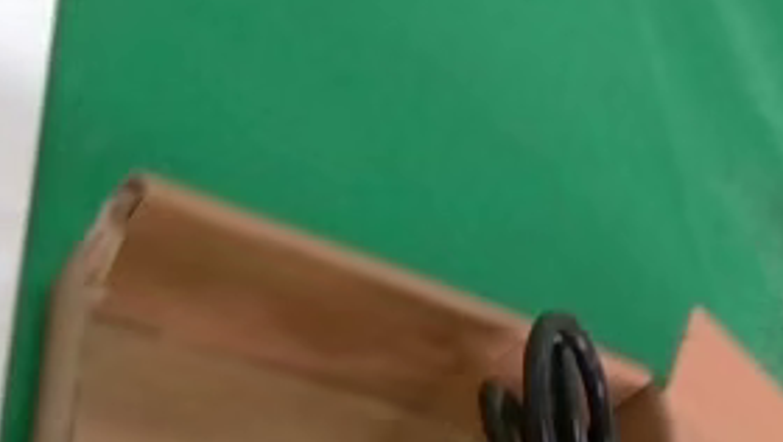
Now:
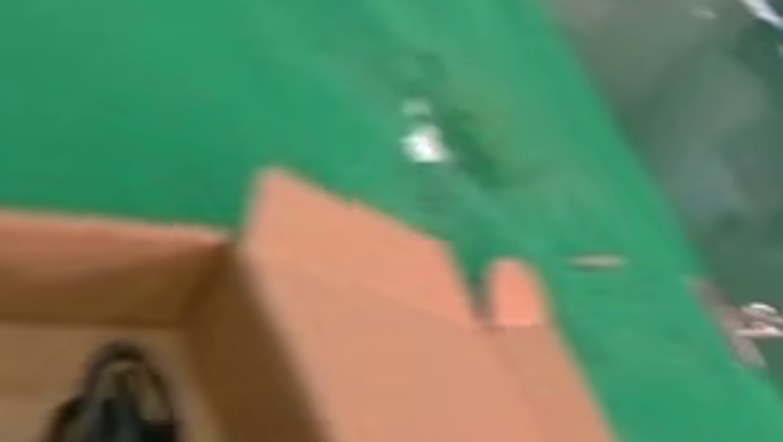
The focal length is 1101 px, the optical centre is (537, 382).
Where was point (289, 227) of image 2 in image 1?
[700, 382]
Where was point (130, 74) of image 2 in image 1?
[552, 153]
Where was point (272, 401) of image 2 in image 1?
out of view
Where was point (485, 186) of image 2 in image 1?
out of view
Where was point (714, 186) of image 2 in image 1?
out of view
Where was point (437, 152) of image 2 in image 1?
out of view
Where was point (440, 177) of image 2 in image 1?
out of view
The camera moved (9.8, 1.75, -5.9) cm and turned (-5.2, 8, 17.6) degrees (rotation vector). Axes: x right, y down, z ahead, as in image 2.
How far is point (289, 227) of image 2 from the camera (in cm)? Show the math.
Same point in image 1: (700, 382)
Lens distortion: small
Without the rotation = (700, 382) rotated by (5.2, -8, -17.6) degrees = (525, 258)
Disparity in x = 525 − 289 = 236 px
Pixels from centre = 525 − 537 = -12 px
Depth = (focal length × move right − pixels from centre × move ahead) ÷ disparity = (1101 × 9.8 − (-12) × (-5.9)) ÷ 236 = (10789.8 − 70.8) ÷ 236 = 10719 ÷ 236 = 45.4 cm
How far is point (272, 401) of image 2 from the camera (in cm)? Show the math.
Same point in image 1: out of view, so can't triangulate
Depth ≈ 40.2 cm
